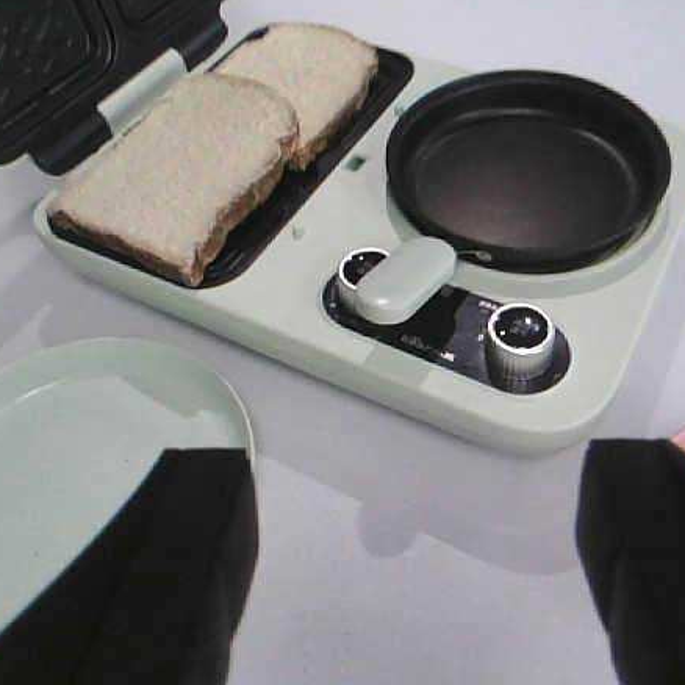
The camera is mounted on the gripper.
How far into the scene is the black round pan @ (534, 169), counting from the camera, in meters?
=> 0.473 m
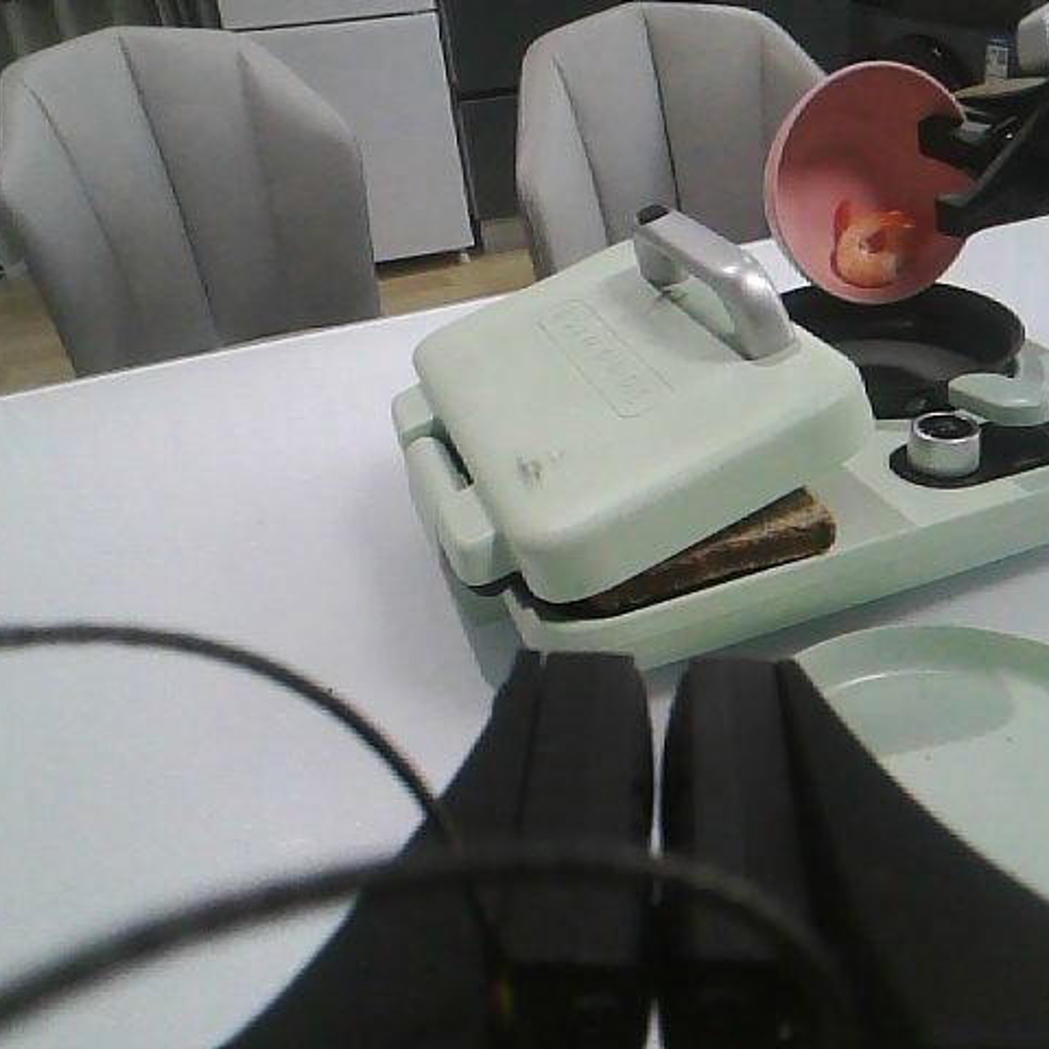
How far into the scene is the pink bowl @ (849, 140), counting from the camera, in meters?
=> 0.639 m
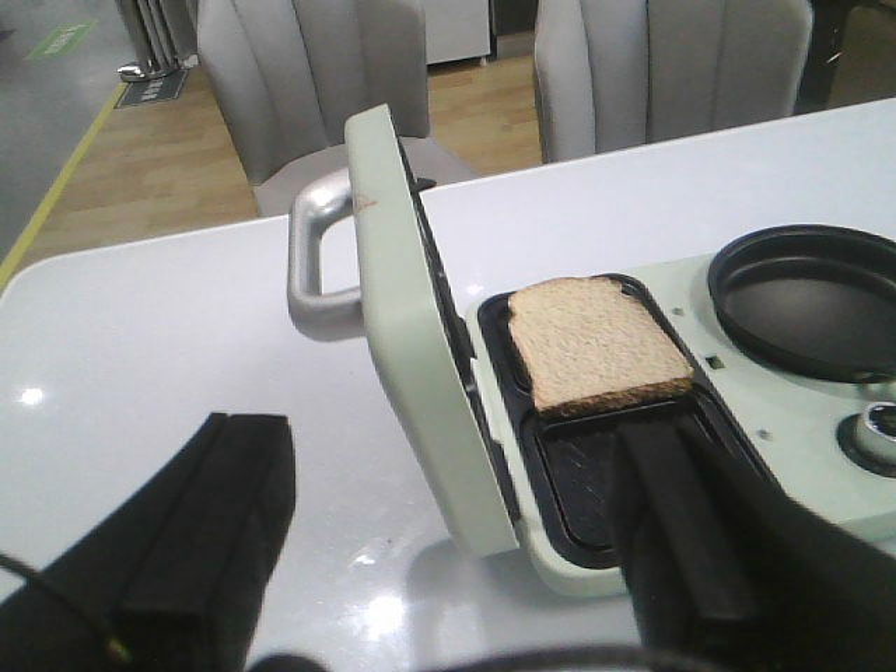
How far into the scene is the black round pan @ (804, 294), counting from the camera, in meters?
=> 0.525 m
